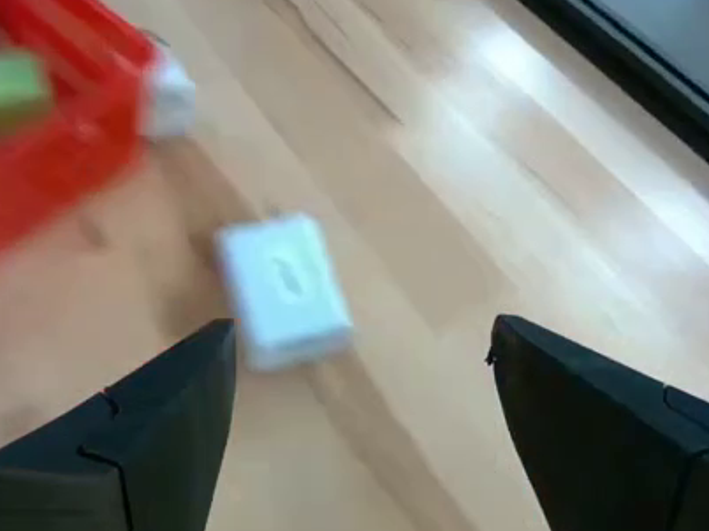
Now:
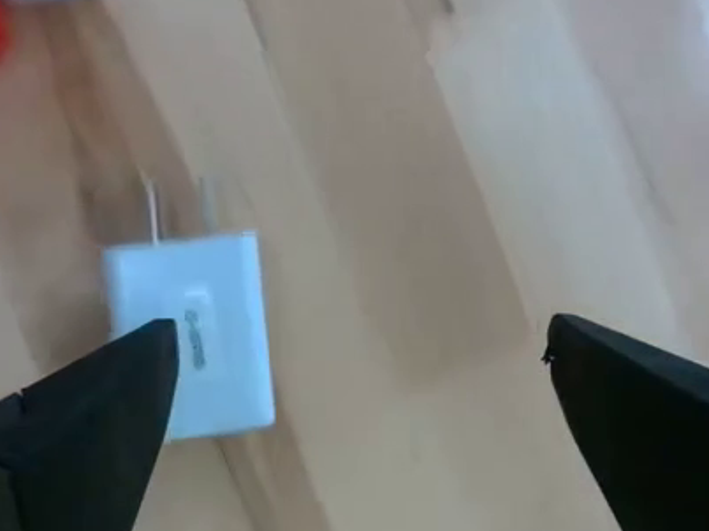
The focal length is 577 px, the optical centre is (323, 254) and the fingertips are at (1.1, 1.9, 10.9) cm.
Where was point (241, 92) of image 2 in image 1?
[284, 173]
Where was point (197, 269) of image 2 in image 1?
[281, 240]
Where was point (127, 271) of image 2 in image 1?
[235, 247]
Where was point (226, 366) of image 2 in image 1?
[312, 291]
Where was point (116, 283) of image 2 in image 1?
[228, 255]
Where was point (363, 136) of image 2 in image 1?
[365, 186]
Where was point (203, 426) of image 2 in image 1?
[303, 327]
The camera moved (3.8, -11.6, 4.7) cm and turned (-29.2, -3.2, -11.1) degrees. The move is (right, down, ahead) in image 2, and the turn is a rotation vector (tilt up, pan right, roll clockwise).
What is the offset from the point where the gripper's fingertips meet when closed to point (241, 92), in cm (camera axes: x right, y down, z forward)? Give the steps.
Match in image 1: (284, 173)
Lens distortion: small
Corrected for the turn = (284, 173) rotated by (29.2, 3.2, 11.1) degrees = (365, -186)
Shift in y = -186 − 92 = -278 px
Pixels from centre = -186 − 254 = -440 px
Depth = (focal length × move down − pixels from centre × move ahead) ÷ shift = (577 × (-11.6) − (-440) × 4.7) ÷ (-278) = (-6693.2 − (-2068)) ÷ (-278) = -4625.2 ÷ (-278) = 16.6 cm
Right of the camera = (x − centre x) × depth ÷ focal length = (241 − 323) × 16.6 ÷ 577 = -2.4 cm
Down from the camera = (y − centre y) × depth ÷ focal length = (92 − 254) × 16.6 ÷ 577 = -4.7 cm
From the fingertips = (right, down, depth) − fingertips = (-2.4, -4.7, 16.6) − (1.1, 1.9, 10.9) = (-3.5, -6.6, 5.7) cm
Would closing now pinch that exact spot? no
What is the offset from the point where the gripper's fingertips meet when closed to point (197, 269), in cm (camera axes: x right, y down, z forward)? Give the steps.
Match in image 1: (281, 240)
Lens distortion: small
Corrected for the turn = (281, 240) rotated by (29.2, 3.2, 11.1) degrees = (346, -91)
Shift in y = -91 − 269 = -360 px
Pixels from centre = -91 − 254 = -345 px
Depth = (focal length × move down − pixels from centre × move ahead) ÷ shift = (577 × (-11.6) − (-345) × 4.7) ÷ (-360) = (-6693.2 − (-1621.5)) ÷ (-360) = -5071.7 ÷ (-360) = 14.1 cm
Right of the camera = (x − centre x) × depth ÷ focal length = (197 − 323) × 14.1 ÷ 577 = -3.1 cm
Down from the camera = (y − centre y) × depth ÷ focal length = (269 − 254) × 14.1 ÷ 577 = 0.4 cm
From the fingertips = (right, down, depth) − fingertips = (-3.1, 0.4, 14.1) − (1.1, 1.9, 10.9) = (-4.2, -1.5, 3.2) cm
Would closing now pinch that exact spot? no
